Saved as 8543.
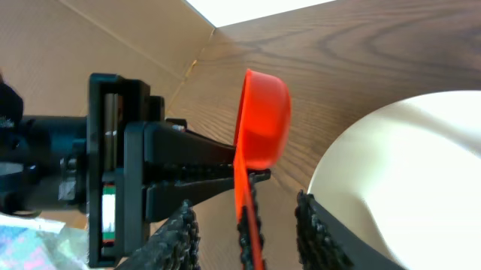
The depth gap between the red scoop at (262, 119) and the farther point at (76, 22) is 52 centimetres.
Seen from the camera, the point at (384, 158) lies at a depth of 21 centimetres.
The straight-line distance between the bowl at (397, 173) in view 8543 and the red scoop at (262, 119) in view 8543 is 16 centimetres.
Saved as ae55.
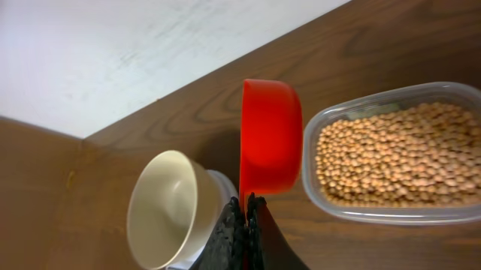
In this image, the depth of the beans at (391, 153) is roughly 23 centimetres.
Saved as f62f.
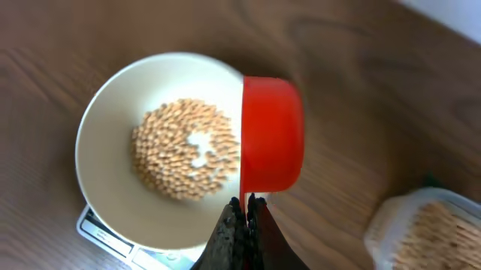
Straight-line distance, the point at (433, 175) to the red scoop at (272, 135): 32 centimetres.
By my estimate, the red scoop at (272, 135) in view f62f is 10 centimetres from the camera.
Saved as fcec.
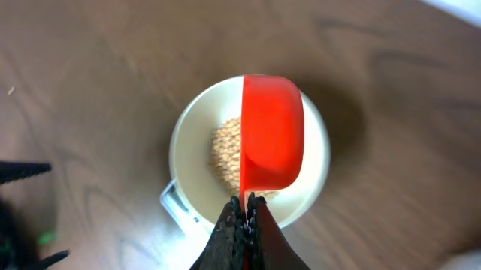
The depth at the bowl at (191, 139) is 30 centimetres.
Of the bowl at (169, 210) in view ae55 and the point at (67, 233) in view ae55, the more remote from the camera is the point at (67, 233) in view ae55.
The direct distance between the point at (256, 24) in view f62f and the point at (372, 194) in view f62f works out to 26 centimetres.
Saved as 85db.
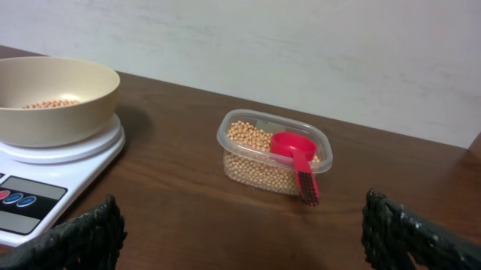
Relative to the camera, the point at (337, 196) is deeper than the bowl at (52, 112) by 12 centimetres.
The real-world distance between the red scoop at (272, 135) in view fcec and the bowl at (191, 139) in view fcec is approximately 22 centimetres.
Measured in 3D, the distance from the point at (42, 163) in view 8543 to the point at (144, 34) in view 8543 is 72 centimetres.
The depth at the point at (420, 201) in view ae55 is 21 centimetres.
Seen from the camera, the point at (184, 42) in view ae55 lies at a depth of 48 centimetres.
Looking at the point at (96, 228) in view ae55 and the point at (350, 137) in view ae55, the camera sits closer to the point at (350, 137) in view ae55.
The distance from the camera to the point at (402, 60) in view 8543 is 31 centimetres.
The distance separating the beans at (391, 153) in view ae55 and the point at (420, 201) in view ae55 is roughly 5 centimetres.
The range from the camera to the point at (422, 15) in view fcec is 32 centimetres.
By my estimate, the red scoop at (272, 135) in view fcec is 10 centimetres from the camera.
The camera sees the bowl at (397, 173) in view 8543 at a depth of 21 centimetres.
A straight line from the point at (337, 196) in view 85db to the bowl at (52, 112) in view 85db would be 38 centimetres long.
